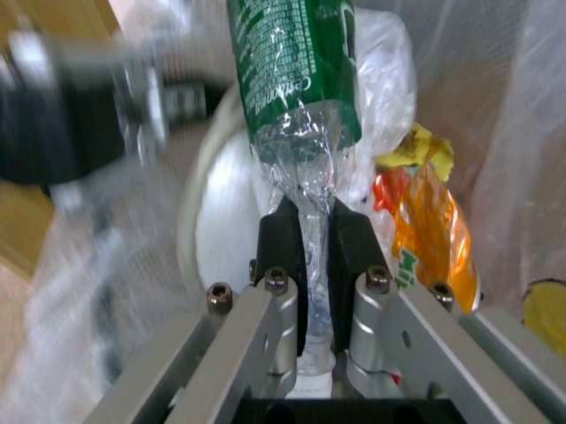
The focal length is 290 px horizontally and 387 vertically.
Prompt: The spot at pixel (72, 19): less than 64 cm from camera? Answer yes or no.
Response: yes

